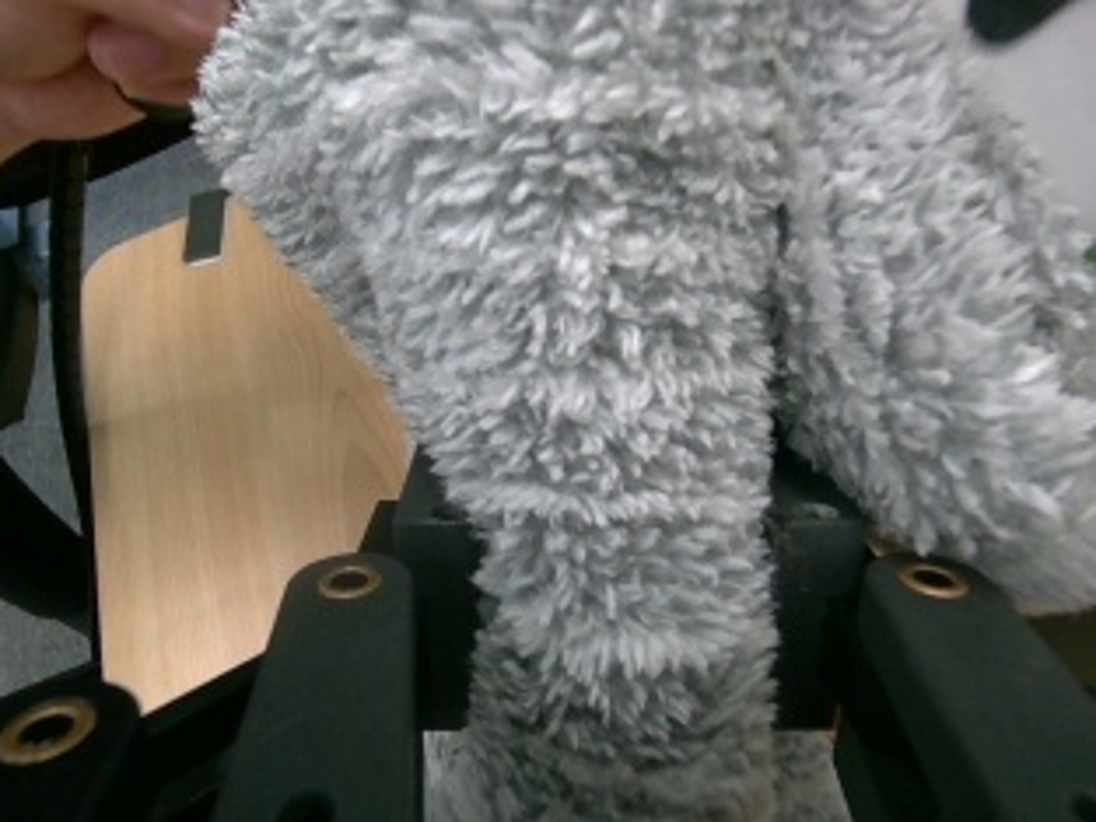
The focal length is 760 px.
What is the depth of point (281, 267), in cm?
38.6
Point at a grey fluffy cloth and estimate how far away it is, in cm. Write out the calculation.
Position in the image: (618, 351)
Endpoints: (424, 446), (1061, 212)
Span in pixels = √((1061 − 424)² + (446 − 212)²) = 679 px
True span ≈ 6.7 cm
Distance = focal length × true span / span in pixels = 760 × 6.7 / 679 = 7.5 cm
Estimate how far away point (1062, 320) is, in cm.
7.5
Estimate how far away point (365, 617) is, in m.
0.067
